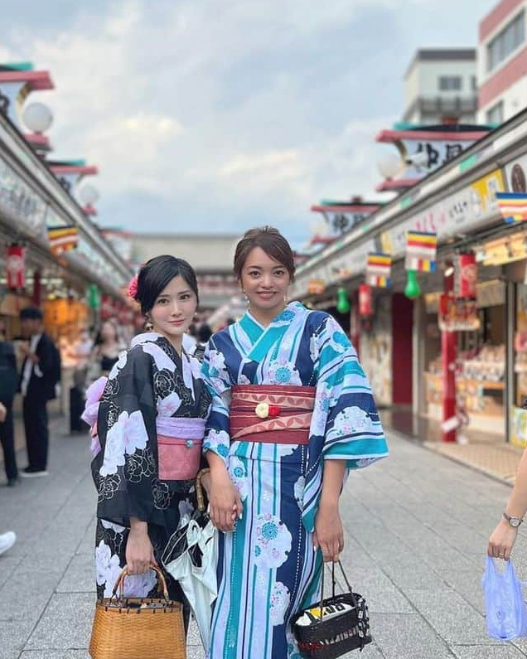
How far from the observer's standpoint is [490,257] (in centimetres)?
967

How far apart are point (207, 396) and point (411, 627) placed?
244 centimetres

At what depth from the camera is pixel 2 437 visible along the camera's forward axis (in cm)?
845

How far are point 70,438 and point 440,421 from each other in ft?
23.9

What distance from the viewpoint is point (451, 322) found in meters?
12.2

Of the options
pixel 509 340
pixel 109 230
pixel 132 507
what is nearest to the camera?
pixel 132 507

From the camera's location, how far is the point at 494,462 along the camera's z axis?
1028 centimetres

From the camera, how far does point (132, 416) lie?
2.44 m

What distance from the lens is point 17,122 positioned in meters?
12.1

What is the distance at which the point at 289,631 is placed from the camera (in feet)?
8.29

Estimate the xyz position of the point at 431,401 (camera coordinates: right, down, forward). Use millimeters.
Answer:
(3481, 1506, 16486)

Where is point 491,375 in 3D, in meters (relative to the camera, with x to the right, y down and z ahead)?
(3.66, 0.73, 12.79)

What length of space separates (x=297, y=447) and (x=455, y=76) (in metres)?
52.1

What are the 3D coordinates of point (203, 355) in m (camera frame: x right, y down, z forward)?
(-0.22, 0.09, 2.76)

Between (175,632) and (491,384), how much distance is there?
36.4 feet

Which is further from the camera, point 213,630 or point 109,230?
point 109,230

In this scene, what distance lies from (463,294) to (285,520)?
8360mm

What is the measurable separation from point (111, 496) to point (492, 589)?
1.48m

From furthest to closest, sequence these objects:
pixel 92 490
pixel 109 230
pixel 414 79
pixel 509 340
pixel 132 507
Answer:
pixel 414 79 → pixel 109 230 → pixel 509 340 → pixel 92 490 → pixel 132 507

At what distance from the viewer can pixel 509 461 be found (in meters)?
10.4

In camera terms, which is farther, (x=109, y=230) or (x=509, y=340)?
(x=109, y=230)

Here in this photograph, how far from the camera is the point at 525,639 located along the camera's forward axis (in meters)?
4.22

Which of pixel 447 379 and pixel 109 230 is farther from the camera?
pixel 109 230
